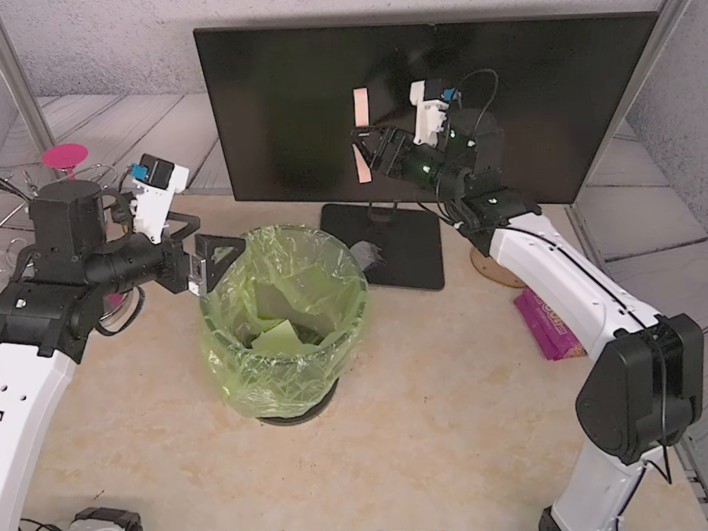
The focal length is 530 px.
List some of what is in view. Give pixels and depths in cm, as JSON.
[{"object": "tilted green sticky note", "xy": [282, 338], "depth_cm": 90.9}, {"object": "black monitor stand base", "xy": [407, 241], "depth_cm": 112.2}, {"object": "green bag lined trash bin", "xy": [280, 320], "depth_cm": 91.7}]
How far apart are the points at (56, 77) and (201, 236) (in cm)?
66.9
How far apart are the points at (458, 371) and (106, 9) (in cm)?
89.8
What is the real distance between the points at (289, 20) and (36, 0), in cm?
44.4
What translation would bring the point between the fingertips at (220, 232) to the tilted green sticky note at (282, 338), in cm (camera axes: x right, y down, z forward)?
7.3, 18.3, 23.5
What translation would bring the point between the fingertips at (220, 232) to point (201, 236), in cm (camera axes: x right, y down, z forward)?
-0.8, 0.4, -9.6
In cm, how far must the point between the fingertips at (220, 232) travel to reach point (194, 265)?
9.7
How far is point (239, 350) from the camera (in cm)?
67.6
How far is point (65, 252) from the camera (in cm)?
49.8
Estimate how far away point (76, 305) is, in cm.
47.9
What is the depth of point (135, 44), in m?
1.000
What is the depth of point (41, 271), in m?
0.507
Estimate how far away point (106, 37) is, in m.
0.985
